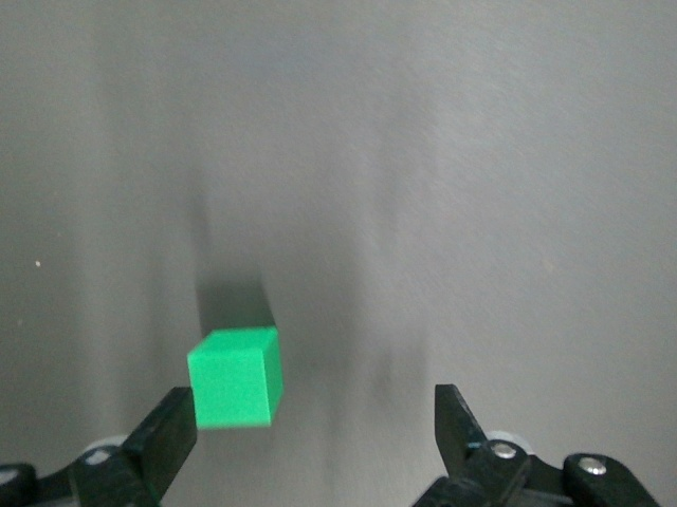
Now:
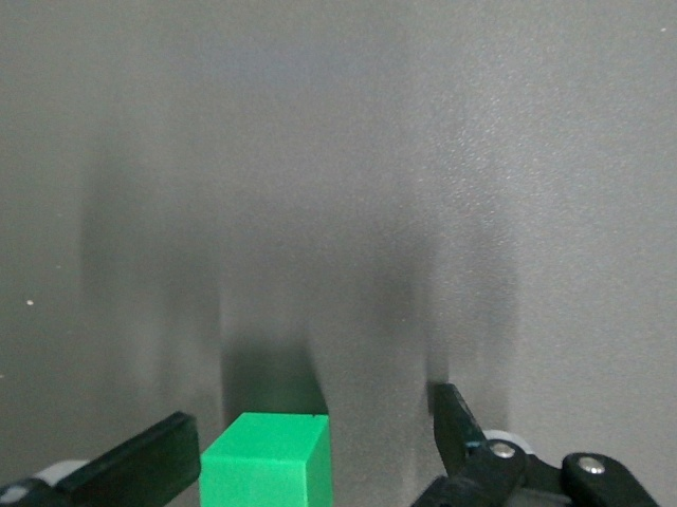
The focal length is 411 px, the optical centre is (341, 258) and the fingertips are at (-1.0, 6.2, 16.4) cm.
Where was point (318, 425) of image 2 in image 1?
[269, 331]
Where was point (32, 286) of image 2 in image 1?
[38, 251]
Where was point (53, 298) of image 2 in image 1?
[57, 259]
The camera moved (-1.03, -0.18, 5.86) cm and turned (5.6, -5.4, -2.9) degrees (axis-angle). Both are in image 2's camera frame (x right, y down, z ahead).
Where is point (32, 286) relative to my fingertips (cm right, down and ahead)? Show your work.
Same point in image 1: (38, 251)
Lens distortion: small
Corrected for the turn = (38, 251) rotated by (-5.6, 5.4, 2.9) degrees = (93, 277)
Disparity in x = 93 - 32 = 61 px
Pixels from centre = 93 - 341 = -248 px
Depth = (focal length × move right - pixels from centre × move ahead) / disparity = (411 × (-1.03) - (-248) × 5.86) / 61 = (-423.33 - (-1453.28)) / 61 = 1029.95 / 61 = 16.9 cm
Right of the camera ≈ -12.9 cm
Down from the camera ≈ 1.2 cm
From the fingertips = (right, down, depth) - fingertips = (-12.9, 1.2, 16.9) - (-1.0, 6.2, 16.4) = (-11.9, -5.0, 0.5) cm
Between the fingers? no
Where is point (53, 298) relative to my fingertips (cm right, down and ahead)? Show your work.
Same point in image 1: (57, 259)
Lens distortion: small
Corrected for the turn = (57, 259) rotated by (-5.6, 5.4, 2.9) degrees = (109, 285)
Disparity in x = 109 - 53 = 56 px
Pixels from centre = 109 - 341 = -232 px
Depth = (focal length × move right - pixels from centre × move ahead) / disparity = (411 × (-1.03) - (-232) × 5.86) / 56 = (-423.33 - (-1359.52)) / 56 = 936.19 / 56 = 16.7 cm
Right of the camera ≈ -11.9 cm
Down from the camera ≈ 1.7 cm
From the fingertips = (right, down, depth) - fingertips = (-11.9, 1.7, 16.7) - (-1.0, 6.2, 16.4) = (-10.9, -4.5, 0.3) cm
Between the fingers? no
